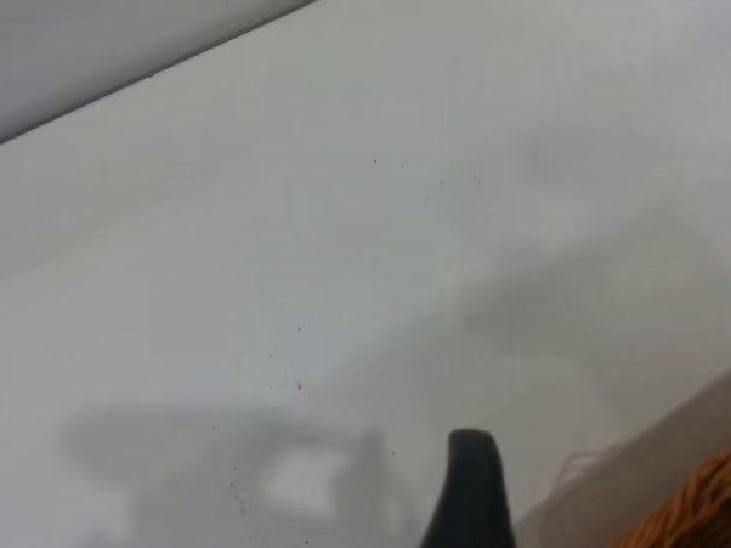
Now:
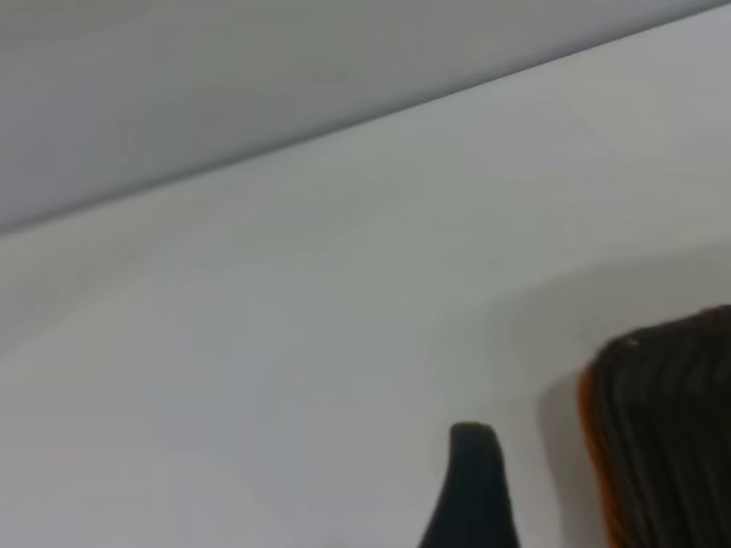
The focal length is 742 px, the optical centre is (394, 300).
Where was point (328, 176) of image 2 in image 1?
out of view
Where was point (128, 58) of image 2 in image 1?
out of view
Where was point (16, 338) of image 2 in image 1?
out of view
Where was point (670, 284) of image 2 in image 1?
[587, 326]
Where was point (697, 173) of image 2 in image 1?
[590, 143]
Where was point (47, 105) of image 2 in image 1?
out of view
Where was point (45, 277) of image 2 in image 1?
out of view
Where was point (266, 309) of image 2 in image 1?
out of view
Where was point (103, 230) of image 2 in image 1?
out of view
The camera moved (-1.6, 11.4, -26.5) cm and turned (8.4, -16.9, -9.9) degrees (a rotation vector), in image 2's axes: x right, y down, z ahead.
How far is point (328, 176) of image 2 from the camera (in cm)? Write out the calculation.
Match in image 1: out of view, so can't triangulate
Depth by eye ≈ 68.1 cm
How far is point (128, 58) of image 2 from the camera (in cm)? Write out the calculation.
Match in image 1: out of view, so can't triangulate
Depth by eye ≈ 57.0 cm
